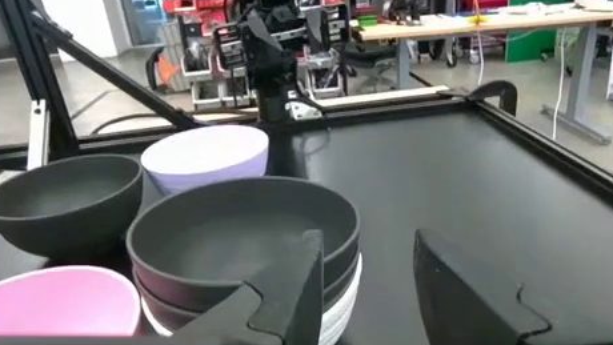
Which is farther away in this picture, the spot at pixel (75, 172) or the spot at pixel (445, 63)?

the spot at pixel (445, 63)

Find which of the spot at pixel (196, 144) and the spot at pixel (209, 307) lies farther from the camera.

the spot at pixel (196, 144)

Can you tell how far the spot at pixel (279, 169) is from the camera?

about 0.607m

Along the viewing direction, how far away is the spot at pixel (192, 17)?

about 2.314m

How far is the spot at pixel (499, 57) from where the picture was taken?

about 4.313m

